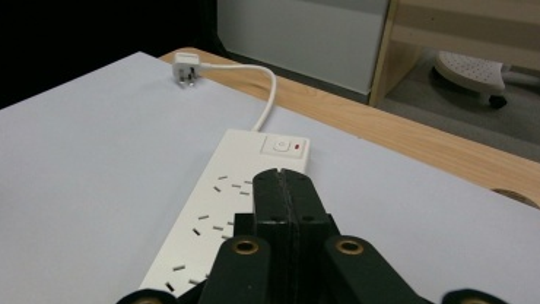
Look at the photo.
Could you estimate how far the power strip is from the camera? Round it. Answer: 11 inches.
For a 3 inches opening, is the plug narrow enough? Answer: Yes.
